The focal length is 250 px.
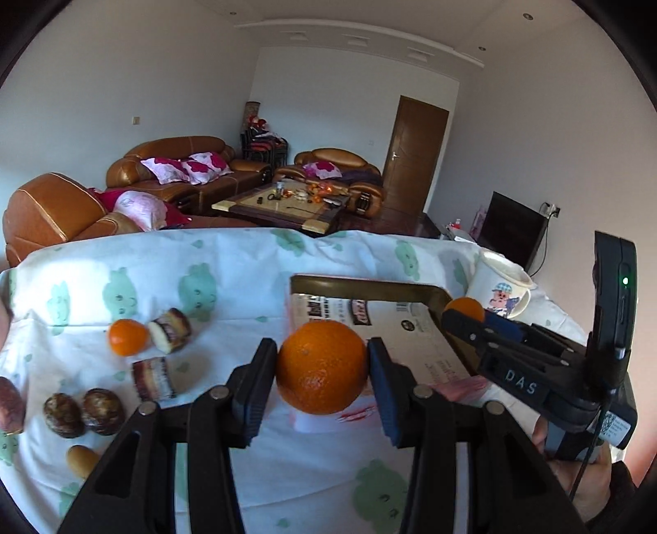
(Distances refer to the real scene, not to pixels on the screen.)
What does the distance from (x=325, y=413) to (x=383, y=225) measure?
3.584m

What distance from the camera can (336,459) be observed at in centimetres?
14.6

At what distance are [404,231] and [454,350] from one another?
344.0 centimetres

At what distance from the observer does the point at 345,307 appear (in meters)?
0.291

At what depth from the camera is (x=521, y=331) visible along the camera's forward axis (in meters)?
0.154

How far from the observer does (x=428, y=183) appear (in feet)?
12.949

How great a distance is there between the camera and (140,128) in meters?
1.765

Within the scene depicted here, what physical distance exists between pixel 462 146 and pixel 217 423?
13.501 feet

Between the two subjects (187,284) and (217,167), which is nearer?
(187,284)

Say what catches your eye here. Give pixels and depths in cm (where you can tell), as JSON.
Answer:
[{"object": "open box", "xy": [366, 284], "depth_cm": 28.3}, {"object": "small orange", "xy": [127, 337], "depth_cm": 16.8}, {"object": "purple fruit", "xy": [9, 405]}, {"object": "small yellow fruit", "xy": [82, 460]}]

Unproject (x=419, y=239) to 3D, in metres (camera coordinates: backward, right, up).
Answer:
(-0.393, 0.163, 0.069)

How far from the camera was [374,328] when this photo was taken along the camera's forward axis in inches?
10.94

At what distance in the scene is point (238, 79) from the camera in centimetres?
298.7

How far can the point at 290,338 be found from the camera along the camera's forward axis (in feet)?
0.366

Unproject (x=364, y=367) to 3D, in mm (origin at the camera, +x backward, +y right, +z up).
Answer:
(-106, 19, -38)

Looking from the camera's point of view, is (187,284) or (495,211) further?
(495,211)

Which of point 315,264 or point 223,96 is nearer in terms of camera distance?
point 315,264

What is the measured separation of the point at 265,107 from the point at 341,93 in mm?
1342
